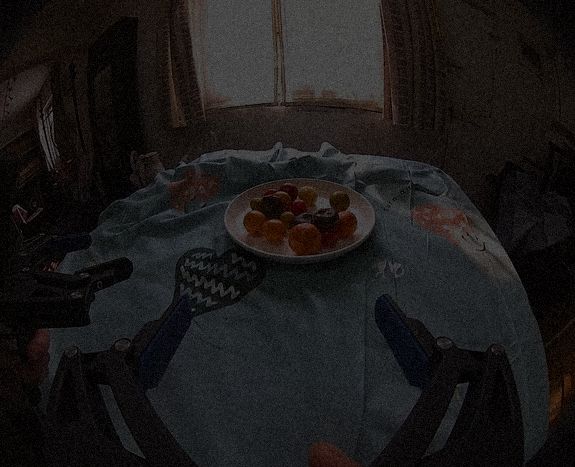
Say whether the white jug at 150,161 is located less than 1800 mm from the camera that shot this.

yes

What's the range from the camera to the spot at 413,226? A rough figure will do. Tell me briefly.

That's 343 mm.

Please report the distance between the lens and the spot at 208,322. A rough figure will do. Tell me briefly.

Approximately 239 mm.

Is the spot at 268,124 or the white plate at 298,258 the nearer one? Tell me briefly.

Should be the white plate at 298,258.

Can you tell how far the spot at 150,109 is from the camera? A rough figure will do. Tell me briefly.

About 1197 mm.

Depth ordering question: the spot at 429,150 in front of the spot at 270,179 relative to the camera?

no

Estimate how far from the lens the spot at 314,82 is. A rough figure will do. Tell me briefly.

Approximately 920 mm.

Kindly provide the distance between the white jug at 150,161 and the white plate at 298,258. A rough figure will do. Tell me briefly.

It's about 1051 mm.

